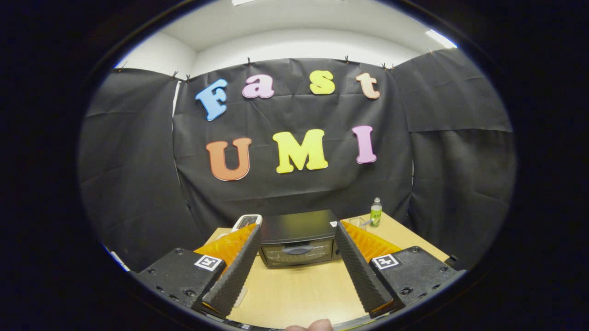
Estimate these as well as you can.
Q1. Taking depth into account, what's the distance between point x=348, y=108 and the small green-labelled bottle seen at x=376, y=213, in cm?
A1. 80.6

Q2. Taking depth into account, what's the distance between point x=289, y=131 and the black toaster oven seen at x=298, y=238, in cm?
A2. 72.9

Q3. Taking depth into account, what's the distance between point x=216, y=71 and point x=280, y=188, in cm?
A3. 122.8

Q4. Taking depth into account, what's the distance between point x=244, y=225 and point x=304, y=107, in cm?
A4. 87.7

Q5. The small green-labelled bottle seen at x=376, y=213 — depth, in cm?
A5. 67.5

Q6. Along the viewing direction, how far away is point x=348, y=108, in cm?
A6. 93.3

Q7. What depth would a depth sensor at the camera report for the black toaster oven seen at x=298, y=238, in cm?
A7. 46.0

